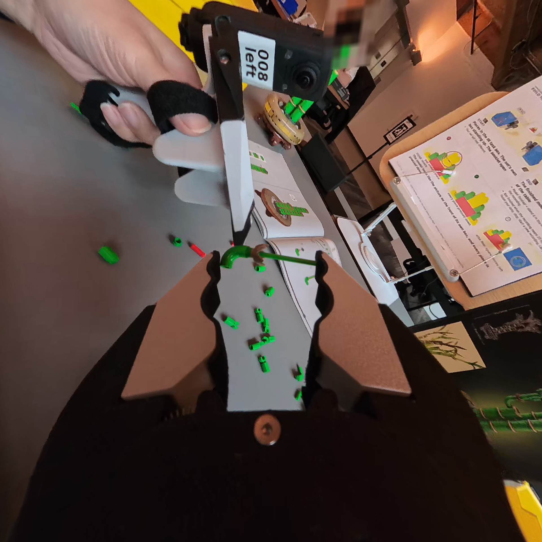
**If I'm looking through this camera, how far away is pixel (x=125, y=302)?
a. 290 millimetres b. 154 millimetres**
b

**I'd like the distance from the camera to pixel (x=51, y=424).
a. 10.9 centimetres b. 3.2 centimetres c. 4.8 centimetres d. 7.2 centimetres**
a

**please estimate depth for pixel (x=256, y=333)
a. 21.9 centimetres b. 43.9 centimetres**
a

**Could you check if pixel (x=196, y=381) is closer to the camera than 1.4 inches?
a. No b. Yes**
a

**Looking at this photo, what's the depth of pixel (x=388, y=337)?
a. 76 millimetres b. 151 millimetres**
a

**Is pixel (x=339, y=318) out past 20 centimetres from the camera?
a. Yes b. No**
b

